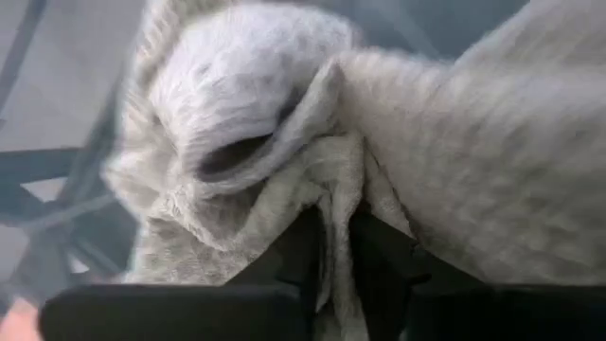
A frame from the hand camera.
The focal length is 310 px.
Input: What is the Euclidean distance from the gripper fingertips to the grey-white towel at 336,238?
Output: 22 mm
